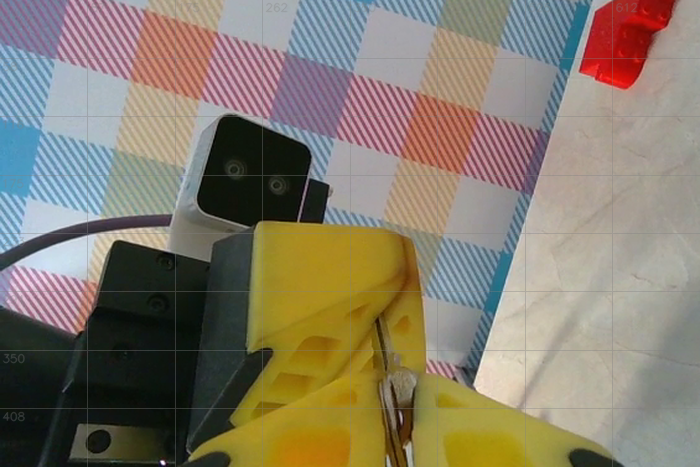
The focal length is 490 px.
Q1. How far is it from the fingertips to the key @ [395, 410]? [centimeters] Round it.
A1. About 1 cm straight-line.

